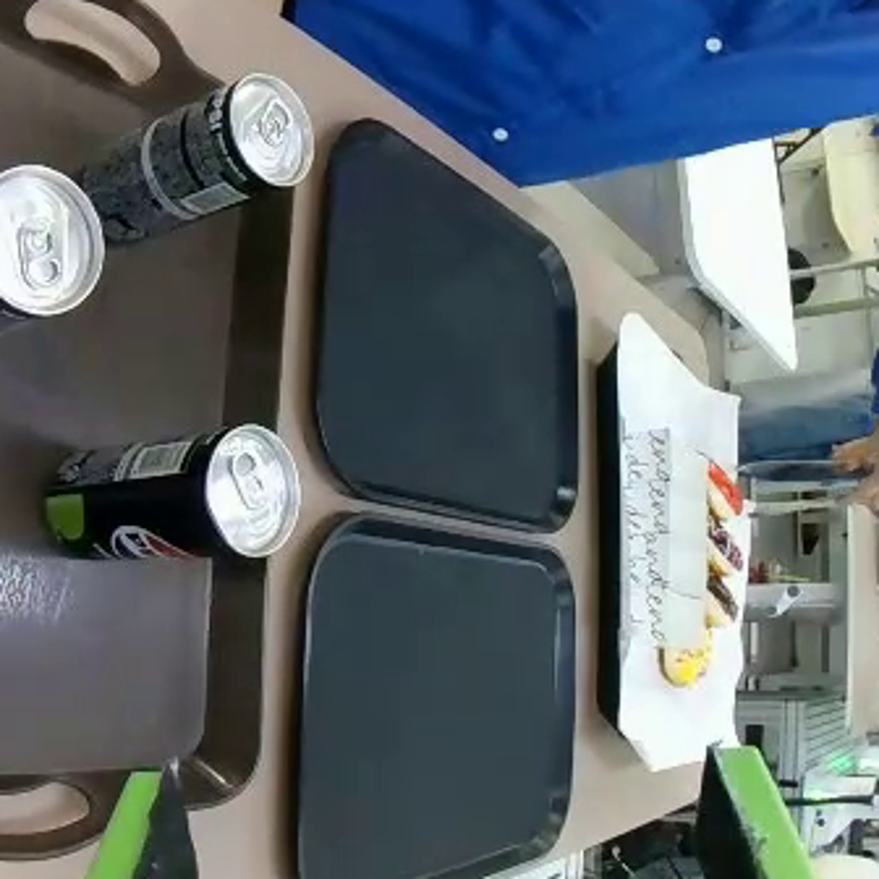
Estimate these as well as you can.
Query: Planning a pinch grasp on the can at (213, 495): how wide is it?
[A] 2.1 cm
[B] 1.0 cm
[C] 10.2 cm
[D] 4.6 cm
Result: D
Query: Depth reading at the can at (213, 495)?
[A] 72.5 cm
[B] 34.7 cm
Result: B
